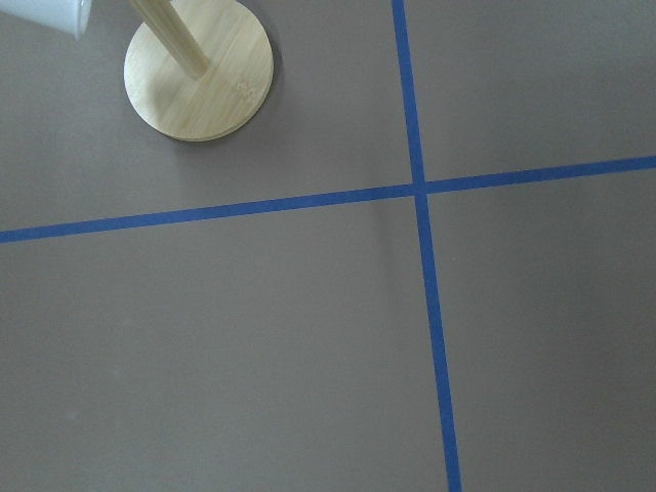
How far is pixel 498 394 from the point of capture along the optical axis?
1.210 feet

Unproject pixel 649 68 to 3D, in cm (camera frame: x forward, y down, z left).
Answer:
(38.1, -14.5, -25.8)

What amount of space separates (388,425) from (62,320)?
11.18 inches

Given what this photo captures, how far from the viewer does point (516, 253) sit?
37.7 cm

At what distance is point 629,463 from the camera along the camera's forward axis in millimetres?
357

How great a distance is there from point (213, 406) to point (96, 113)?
270 millimetres

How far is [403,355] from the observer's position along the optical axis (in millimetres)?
377

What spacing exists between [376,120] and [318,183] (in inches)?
2.81

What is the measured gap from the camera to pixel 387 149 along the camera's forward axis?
1.284ft

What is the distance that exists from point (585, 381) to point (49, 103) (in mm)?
502

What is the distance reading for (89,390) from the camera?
0.394 meters

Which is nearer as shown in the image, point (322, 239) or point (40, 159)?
point (322, 239)

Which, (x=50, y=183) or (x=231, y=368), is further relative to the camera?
(x=50, y=183)

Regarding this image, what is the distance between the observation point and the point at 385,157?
391 millimetres

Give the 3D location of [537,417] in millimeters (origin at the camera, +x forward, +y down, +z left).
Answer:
(365, 130, -160)

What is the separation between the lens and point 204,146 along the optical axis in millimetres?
404

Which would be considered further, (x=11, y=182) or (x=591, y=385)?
(x=11, y=182)

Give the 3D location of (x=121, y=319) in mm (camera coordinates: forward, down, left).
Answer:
(397, 59, 172)

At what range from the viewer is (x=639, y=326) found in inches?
14.37

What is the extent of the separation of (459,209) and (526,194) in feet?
0.176

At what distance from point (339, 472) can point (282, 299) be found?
142 mm
